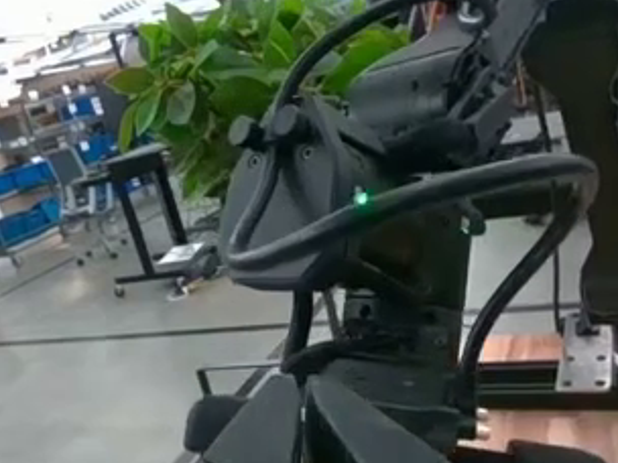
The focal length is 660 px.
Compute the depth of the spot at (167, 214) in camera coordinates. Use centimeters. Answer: 557.2 cm.
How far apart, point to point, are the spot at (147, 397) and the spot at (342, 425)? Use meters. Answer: 3.229 m.
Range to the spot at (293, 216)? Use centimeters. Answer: 26.0 cm.
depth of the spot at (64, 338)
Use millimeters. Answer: 4330 mm.
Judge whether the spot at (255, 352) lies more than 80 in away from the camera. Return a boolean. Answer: True
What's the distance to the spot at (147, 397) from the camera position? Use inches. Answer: 122.5 in.
